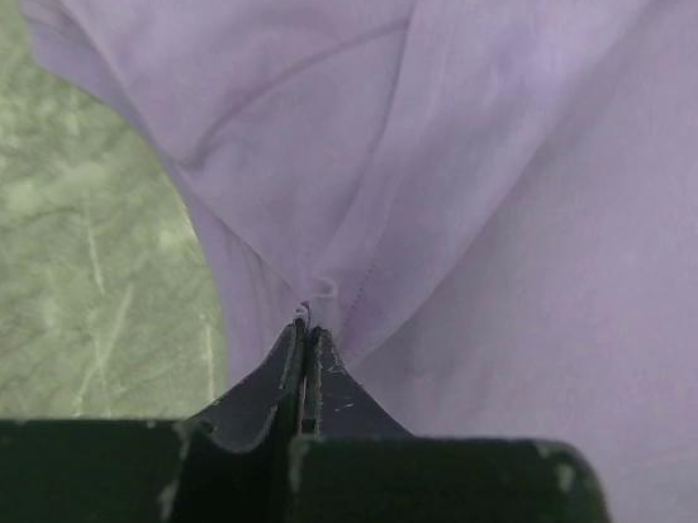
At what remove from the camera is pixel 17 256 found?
223 millimetres

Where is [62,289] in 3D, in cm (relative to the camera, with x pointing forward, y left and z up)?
(22.5, 13.4, -1.3)

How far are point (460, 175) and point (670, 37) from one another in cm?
11.0

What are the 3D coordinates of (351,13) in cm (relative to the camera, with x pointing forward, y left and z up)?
(20.9, -0.1, 10.3)

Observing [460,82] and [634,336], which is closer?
[460,82]

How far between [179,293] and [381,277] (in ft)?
0.309

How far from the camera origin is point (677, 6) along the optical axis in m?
0.217

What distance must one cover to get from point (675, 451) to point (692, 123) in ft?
0.506

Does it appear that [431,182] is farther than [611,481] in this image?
No

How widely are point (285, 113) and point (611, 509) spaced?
0.246 meters

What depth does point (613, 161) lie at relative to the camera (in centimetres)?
22.4

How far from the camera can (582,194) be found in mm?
226

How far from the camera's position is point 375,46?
211 millimetres

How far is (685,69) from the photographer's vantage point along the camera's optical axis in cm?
22.1

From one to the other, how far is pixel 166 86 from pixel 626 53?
0.645ft

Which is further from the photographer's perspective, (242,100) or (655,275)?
(655,275)

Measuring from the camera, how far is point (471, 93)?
206 mm

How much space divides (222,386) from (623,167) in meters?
0.209

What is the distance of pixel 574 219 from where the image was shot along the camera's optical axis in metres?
0.227

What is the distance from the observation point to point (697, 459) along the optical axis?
24.2cm

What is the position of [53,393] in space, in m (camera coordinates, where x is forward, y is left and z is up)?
(0.231, 0.143, -0.064)
